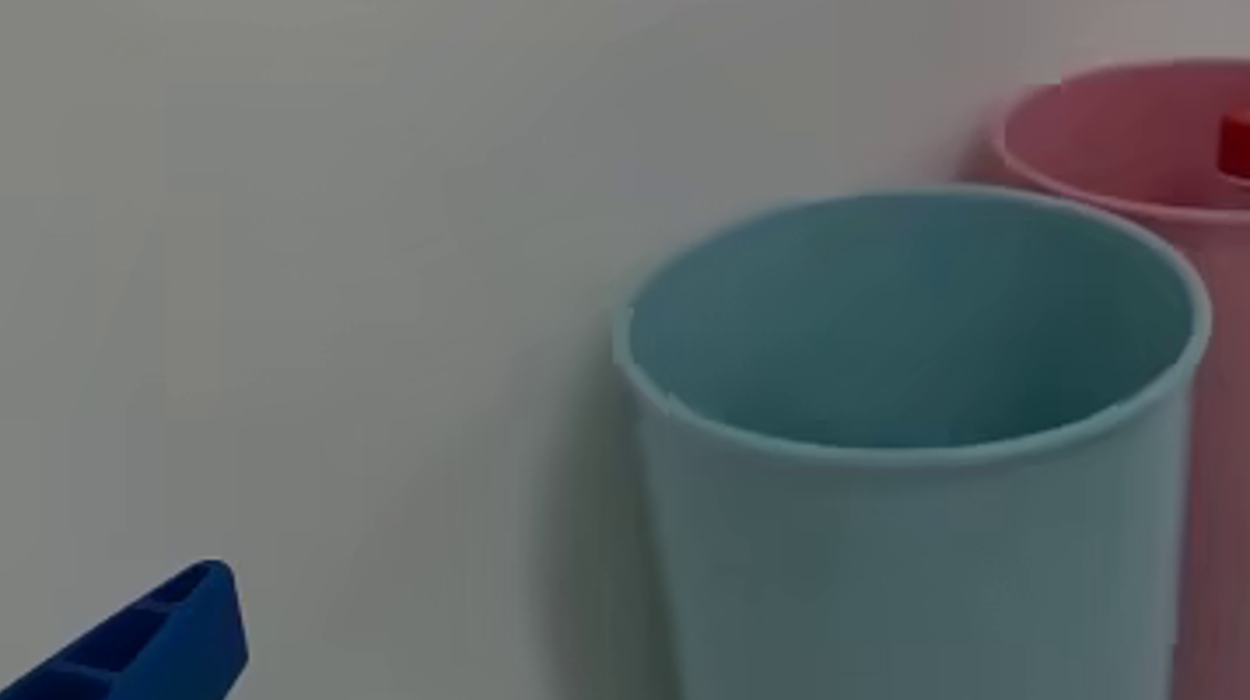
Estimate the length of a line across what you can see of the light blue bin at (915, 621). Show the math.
Real size: about 14.3 cm
Opposite edges: (674, 633), (1174, 633)
Size in pixels = 1174 - 674 = 500 px
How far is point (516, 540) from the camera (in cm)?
43.3
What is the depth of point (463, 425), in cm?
40.9
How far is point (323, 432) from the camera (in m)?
0.38
